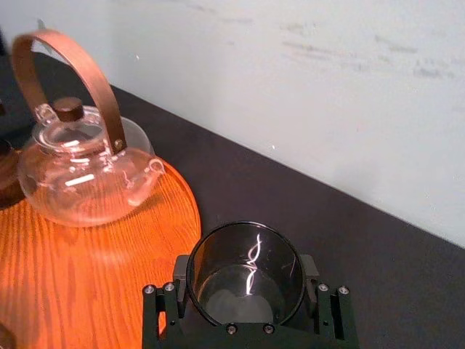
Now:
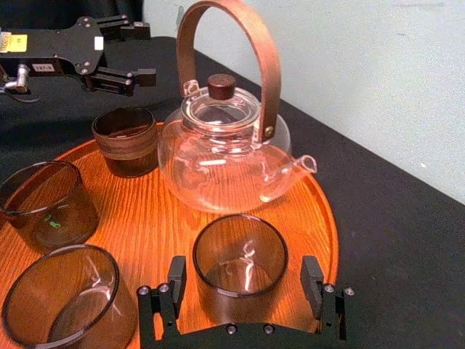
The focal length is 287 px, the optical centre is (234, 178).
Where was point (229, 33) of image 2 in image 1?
[92, 44]
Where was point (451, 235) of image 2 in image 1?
[292, 200]
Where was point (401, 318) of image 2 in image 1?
hidden
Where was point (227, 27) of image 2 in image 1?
[89, 39]
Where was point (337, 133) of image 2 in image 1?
[205, 130]
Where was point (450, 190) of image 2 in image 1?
[293, 164]
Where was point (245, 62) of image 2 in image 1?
[114, 72]
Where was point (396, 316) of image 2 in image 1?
hidden
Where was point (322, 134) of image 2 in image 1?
[192, 133]
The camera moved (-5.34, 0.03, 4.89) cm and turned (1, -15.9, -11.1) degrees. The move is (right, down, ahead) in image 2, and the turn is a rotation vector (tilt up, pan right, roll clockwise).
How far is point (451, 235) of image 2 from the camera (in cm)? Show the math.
In image 1: (292, 200)
Lens distortion: small
Corrected for the turn = (292, 200) rotated by (-1, 15.9, 11.1) degrees = (375, 228)
Parallax in x = 375 - 451 = -76 px
Pixels from centre = 375 - 234 = 141 px
Depth = (focal length * move right - pixels from centre * move ahead) / parallax = (287 * (-5.34) - 141 * 4.89) / (-76) = (-1532.58 - 689.49) / (-76) = -2222.07 / (-76) = 29.2 cm
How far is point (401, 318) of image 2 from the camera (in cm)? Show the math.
In image 1: hidden, so can't triangulate
Depth ~ 22.5 cm
